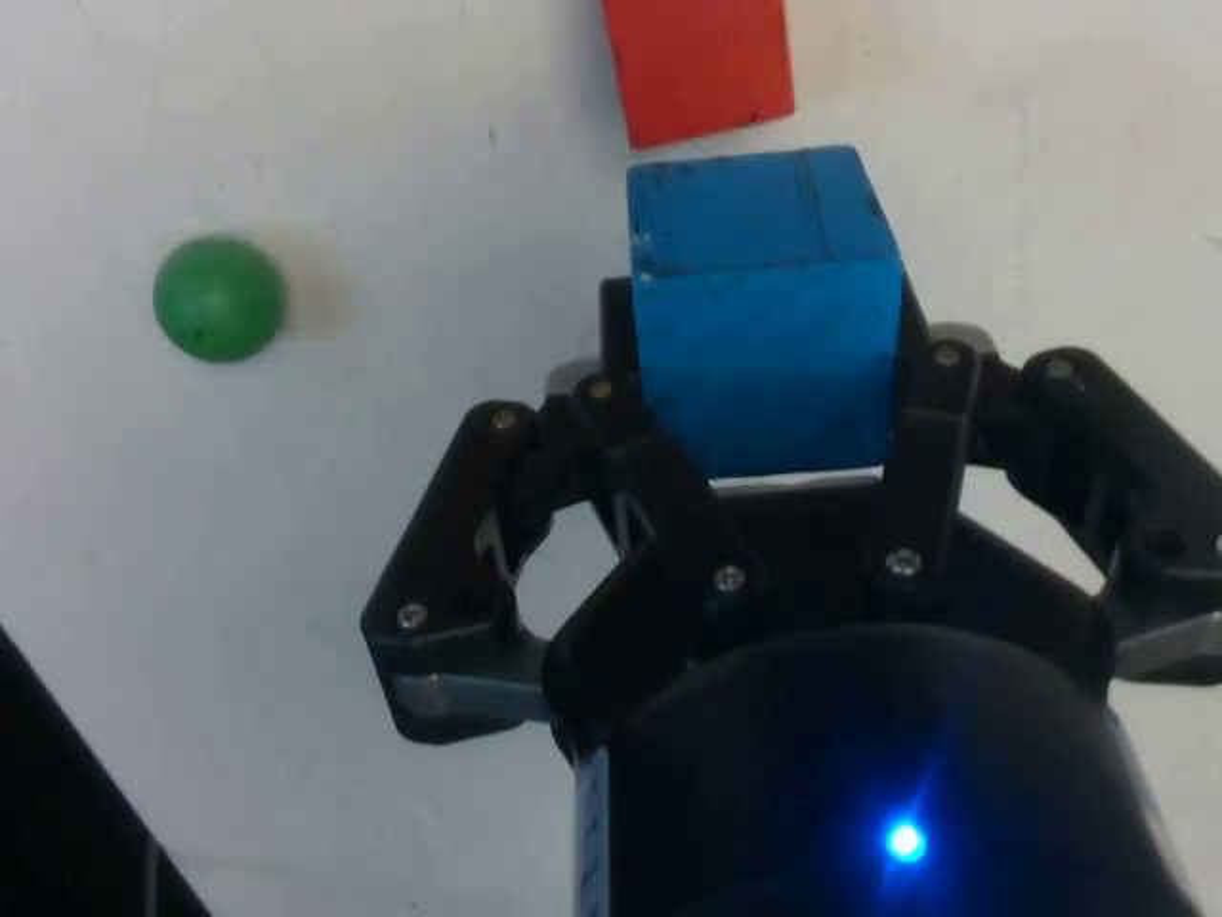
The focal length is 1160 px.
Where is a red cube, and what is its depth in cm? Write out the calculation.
Pixel: (699, 65)
Opposite edges: (617, 75), (789, 53)
Size in the image = sqrt((789 - 617)^2 + (75 - 53)^2) = 173 px
Physical size ≈ 4.9 cm
Depth = focal length * physical size / size in the image = 1160 * 4.9 / 173 = 32.9 cm
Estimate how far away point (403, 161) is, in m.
0.402
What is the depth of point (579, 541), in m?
0.500
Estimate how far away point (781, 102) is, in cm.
33.9
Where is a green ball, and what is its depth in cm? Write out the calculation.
Pixel: (220, 297)
Opposite edges: (219, 235), (219, 362)
Size in the image = 362 - 235 = 127 px
Physical size ≈ 4.3 cm
Depth = focal length * physical size / size in the image = 1160 * 4.3 / 127 = 39.3 cm
